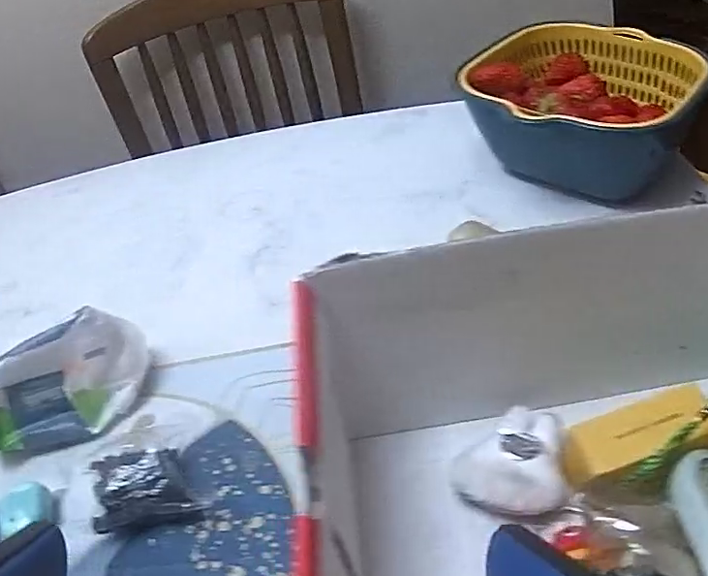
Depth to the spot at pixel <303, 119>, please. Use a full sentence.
The distance between the camera and the spot at pixel <303, 119> comes out to 1327mm.
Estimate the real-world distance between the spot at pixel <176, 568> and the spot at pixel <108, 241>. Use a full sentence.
The actual distance between the spot at pixel <176, 568> and the spot at pixel <108, 241> is close to 331mm.
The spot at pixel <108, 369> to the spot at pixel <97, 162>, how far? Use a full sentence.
The distance from the spot at pixel <108, 369> to the spot at pixel <97, 162> is 1106mm.
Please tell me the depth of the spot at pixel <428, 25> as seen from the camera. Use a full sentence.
In camera coordinates, the spot at pixel <428, 25> has a depth of 1301mm.
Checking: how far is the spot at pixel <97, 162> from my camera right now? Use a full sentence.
From the viewpoint of this photo, the spot at pixel <97, 162> is 1404mm away.
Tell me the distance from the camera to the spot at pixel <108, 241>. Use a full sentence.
The camera is separated from the spot at pixel <108, 241> by 583mm.
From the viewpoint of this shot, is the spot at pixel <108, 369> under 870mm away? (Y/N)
Y.
